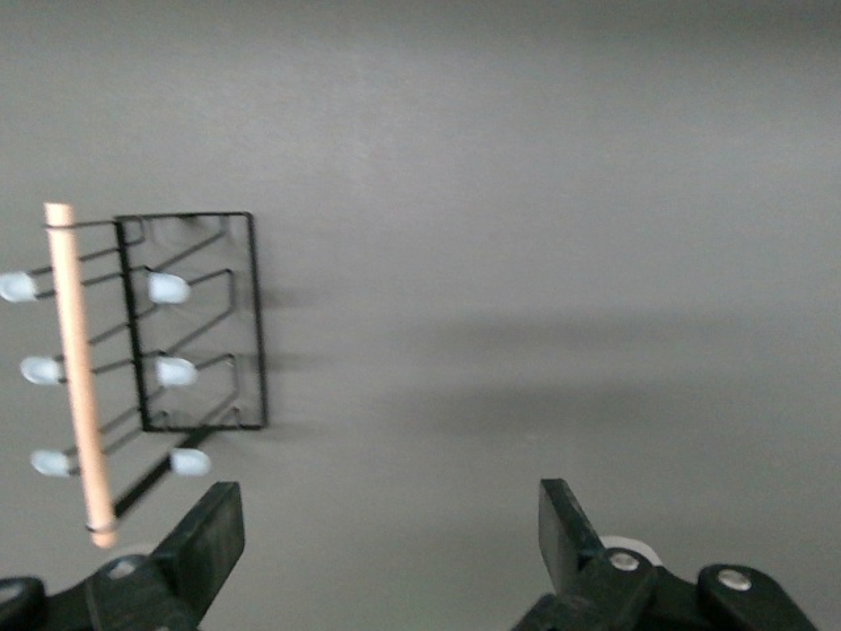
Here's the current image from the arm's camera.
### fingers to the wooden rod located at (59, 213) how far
29.2 centimeters

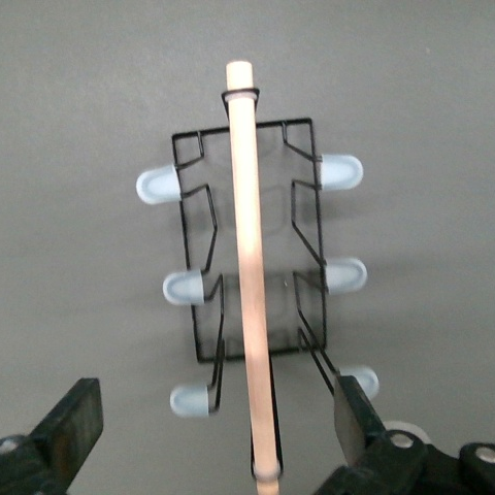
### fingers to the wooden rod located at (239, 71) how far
15.2 centimeters

